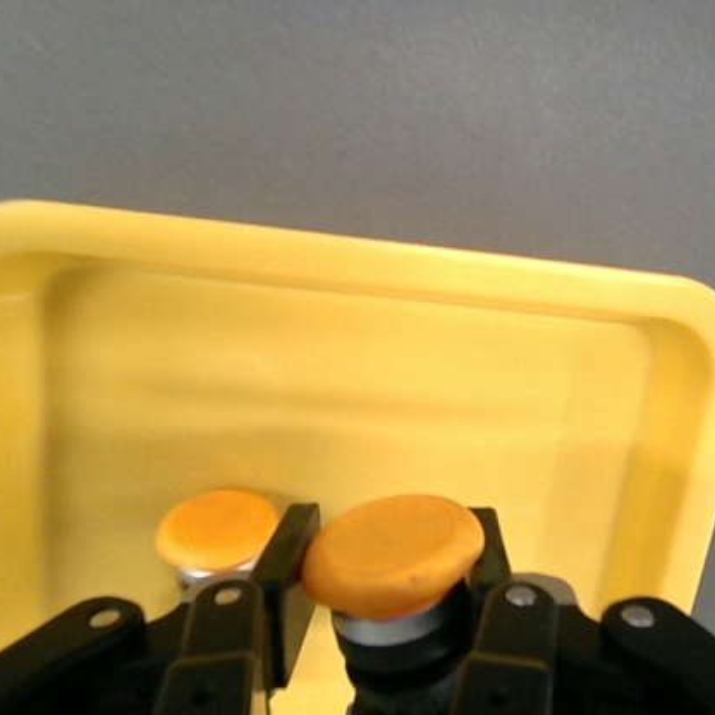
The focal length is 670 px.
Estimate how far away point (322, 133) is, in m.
0.23
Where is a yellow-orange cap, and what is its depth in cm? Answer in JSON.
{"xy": [391, 556], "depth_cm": 13.4}
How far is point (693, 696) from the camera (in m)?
0.09
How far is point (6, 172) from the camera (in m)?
0.22
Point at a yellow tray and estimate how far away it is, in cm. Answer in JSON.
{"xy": [116, 363], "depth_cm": 23.2}
